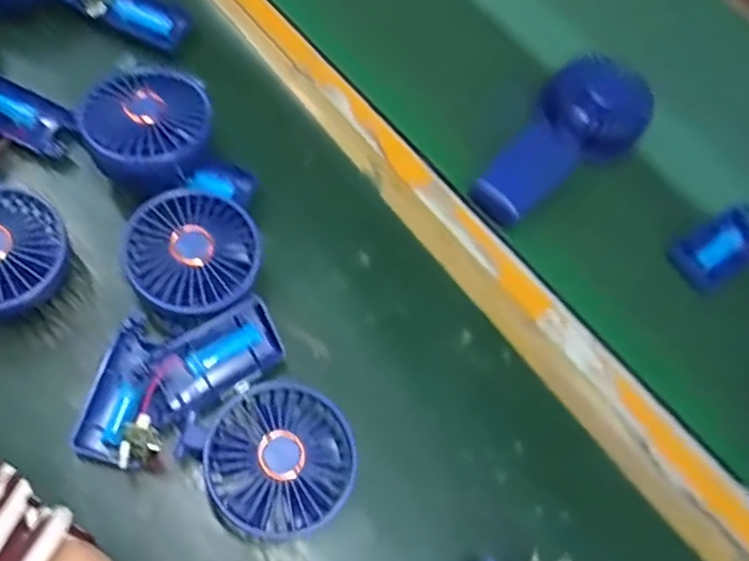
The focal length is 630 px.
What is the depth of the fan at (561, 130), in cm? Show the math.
Endpoints: (488, 217), (634, 72)
Actual size ≈ 16.8 cm
Size in pixels = √((634 - 488)² + (217 - 72)²) = 206 px
Depth = focal length × actual size / size in pixels = 630 × 16.8 / 206 = 51.4 cm
